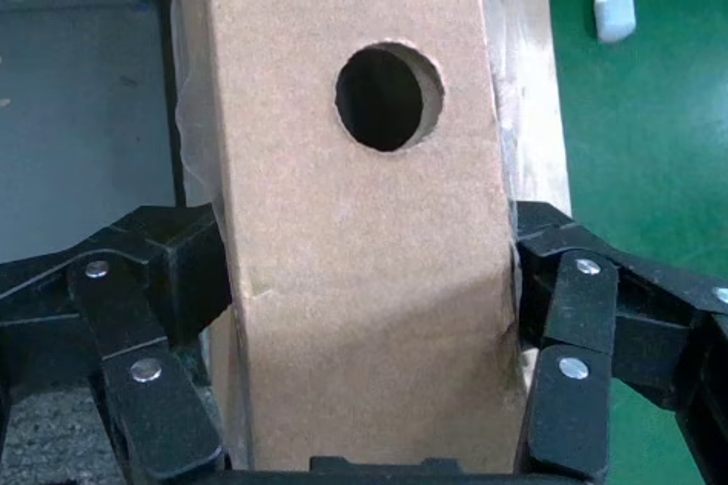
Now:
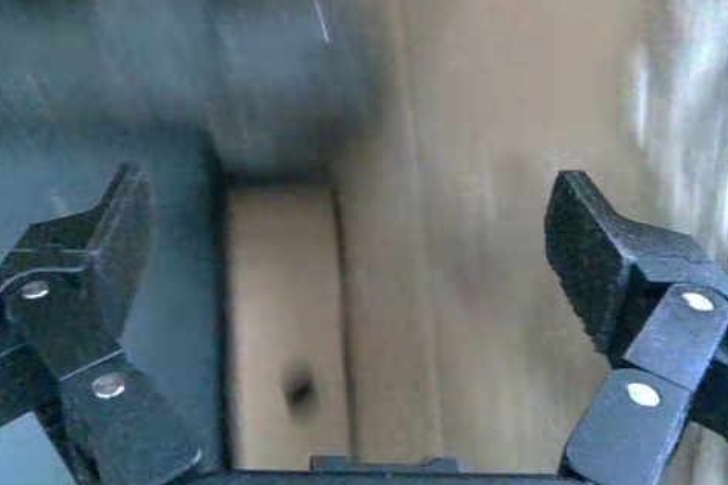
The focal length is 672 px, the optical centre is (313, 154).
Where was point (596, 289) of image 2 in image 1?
on the gripper
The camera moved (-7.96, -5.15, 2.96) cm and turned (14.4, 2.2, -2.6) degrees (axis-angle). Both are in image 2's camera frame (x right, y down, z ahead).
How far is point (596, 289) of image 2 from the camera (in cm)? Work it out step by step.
Match in image 1: it moves with the camera, so can't triangulate
Depth ≈ 12.5 cm
